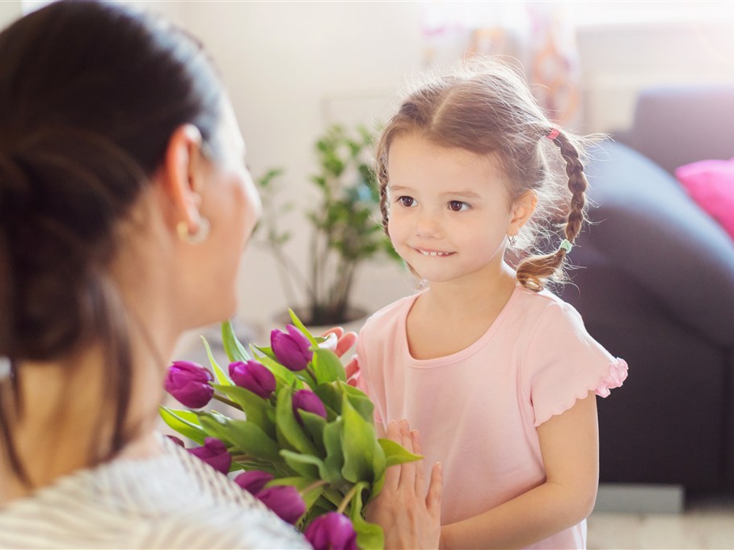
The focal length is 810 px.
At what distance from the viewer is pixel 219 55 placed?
3288 mm

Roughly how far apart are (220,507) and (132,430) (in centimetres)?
10

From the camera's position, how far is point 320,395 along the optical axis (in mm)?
893

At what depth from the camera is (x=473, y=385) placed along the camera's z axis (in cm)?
106

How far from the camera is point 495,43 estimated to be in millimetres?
3135

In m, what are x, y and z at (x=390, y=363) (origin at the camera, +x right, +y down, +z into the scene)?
(0.03, 0.12, 1.15)

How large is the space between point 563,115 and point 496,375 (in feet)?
7.46

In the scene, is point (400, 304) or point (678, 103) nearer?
point (400, 304)

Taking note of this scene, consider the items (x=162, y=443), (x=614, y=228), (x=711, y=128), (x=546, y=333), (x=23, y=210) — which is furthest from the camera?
(x=711, y=128)

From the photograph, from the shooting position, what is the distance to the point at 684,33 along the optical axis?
10.5 feet

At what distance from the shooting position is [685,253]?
1.94 metres

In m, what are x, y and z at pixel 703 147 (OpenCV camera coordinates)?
(1.17, -0.44, 2.81)

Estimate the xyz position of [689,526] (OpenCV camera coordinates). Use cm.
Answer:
(83, 65, 208)

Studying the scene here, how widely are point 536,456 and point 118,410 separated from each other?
22.3 inches

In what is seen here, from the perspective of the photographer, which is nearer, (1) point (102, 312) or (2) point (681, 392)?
(1) point (102, 312)

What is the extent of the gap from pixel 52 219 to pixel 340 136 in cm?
243

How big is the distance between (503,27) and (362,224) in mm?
1004

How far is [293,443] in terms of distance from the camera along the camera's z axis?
2.67 ft

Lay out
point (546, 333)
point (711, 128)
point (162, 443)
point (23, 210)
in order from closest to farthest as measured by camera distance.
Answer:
point (23, 210)
point (162, 443)
point (546, 333)
point (711, 128)

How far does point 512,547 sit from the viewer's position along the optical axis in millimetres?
998

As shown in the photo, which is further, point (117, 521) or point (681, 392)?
point (681, 392)

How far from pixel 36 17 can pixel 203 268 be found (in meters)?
0.25

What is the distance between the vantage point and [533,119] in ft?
3.58
